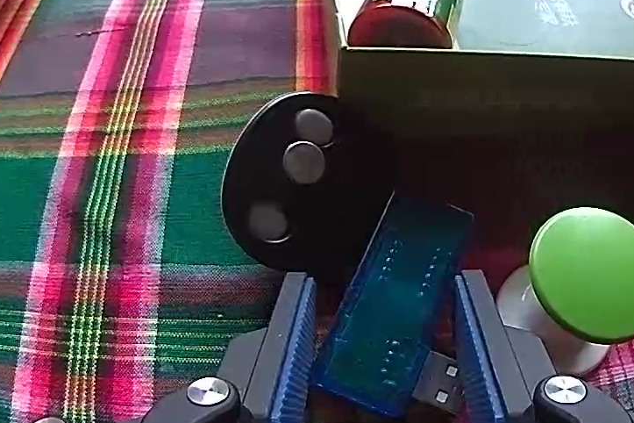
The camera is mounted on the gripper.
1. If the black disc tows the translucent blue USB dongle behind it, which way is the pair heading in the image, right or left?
Left.
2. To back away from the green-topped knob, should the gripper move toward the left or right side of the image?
Left.
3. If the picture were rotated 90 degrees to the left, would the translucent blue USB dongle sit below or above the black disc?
Above.
